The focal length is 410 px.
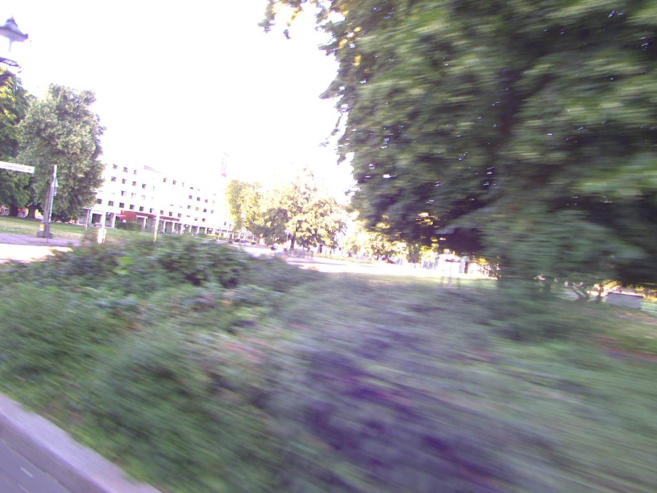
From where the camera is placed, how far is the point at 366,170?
32.3 ft

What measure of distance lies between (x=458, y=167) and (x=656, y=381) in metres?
2.95

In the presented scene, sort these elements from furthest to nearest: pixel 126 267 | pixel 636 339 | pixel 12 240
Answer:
1. pixel 12 240
2. pixel 636 339
3. pixel 126 267

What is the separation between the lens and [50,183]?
81.0ft

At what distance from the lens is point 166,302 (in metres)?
4.99

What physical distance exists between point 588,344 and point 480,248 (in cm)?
711

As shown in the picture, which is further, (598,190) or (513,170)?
(513,170)

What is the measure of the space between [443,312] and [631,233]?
7.37ft

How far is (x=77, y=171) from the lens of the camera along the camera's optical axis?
2467 cm

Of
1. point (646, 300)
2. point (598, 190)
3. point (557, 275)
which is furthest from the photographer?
point (646, 300)

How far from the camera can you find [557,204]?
15.3ft

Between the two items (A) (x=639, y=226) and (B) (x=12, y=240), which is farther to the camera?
(B) (x=12, y=240)

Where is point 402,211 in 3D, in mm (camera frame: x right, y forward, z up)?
(1429, 7896, 646)

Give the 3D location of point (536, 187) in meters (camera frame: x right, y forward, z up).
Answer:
(2.45, 4.86, 0.66)

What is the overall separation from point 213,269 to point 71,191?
24.5 metres

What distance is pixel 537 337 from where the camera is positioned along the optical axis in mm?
3564

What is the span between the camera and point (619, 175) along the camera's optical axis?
156 inches

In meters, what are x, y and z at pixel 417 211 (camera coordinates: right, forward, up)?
(1.68, 7.69, 0.63)

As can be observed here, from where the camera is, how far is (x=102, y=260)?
19.2 feet

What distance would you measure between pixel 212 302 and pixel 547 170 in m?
4.18

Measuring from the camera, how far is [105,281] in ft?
18.4

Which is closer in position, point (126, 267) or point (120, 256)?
point (126, 267)

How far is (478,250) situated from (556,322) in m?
8.39
